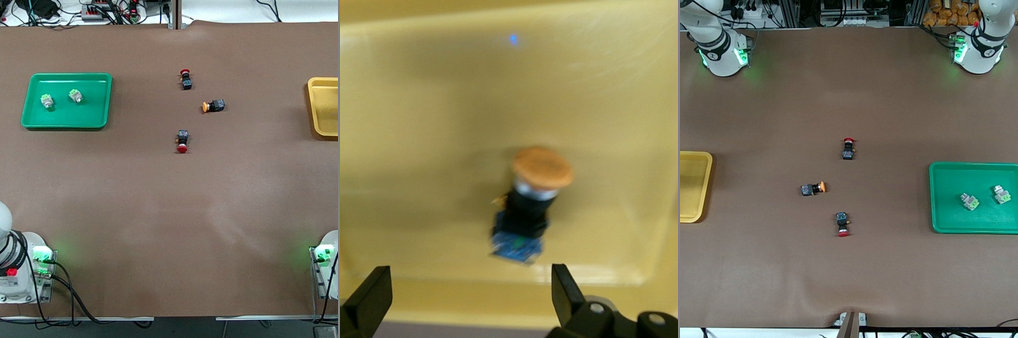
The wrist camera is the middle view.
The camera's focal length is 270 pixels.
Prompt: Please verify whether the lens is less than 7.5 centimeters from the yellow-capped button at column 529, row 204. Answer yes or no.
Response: No

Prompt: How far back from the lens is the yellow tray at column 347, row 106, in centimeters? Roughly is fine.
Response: 18 centimeters

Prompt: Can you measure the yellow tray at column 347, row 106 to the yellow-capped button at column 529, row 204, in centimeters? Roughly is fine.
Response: 14 centimeters

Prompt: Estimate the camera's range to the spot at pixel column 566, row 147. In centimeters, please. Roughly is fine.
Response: 18 centimeters

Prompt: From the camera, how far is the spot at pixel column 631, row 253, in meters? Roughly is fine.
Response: 0.22 meters

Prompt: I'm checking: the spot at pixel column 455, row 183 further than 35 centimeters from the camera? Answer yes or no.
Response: No

